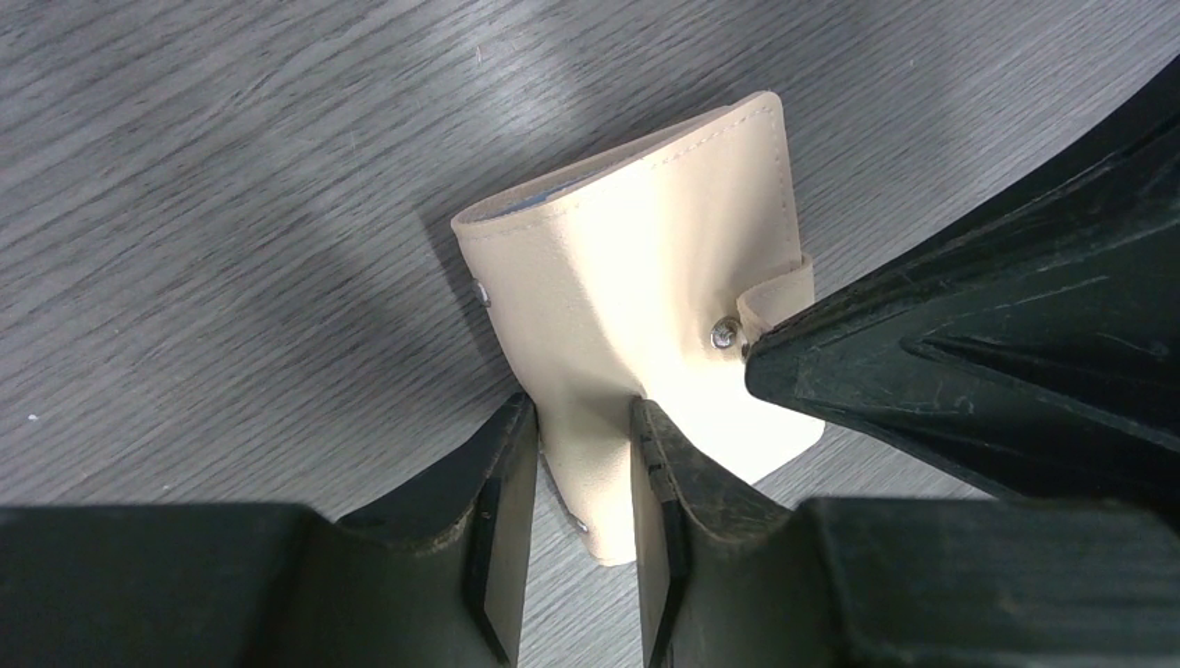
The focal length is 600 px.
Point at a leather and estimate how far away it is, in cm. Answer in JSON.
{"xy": [636, 247], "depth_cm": 12.5}
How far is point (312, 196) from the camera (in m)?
0.115
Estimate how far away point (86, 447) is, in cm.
11.5
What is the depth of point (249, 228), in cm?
11.3
